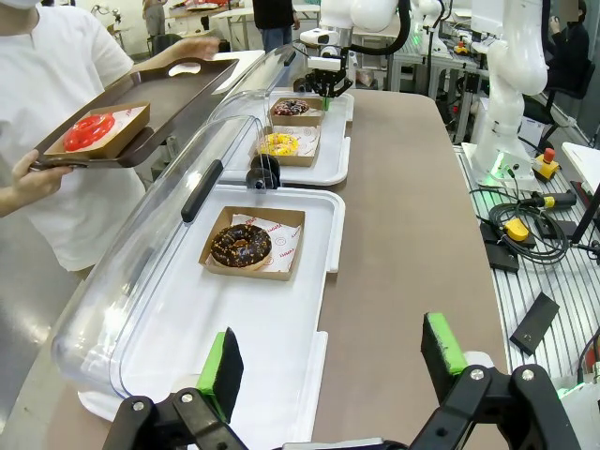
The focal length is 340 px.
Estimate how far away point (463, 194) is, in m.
0.628
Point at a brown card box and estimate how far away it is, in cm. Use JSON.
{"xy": [288, 217], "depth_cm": 56.1}
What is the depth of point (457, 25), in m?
2.457
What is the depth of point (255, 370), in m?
0.391
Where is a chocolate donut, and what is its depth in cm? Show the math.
Position in the image: (242, 246)
Edges: (212, 242), (270, 250)
Span in the image = √((270 − 212)² + (250 − 242)²) = 59 px
Actual span ≈ 9.1 cm
Distance from the camera = focal length × actual span / span in the image = 340 × 9.1 / 59 = 52.4 cm
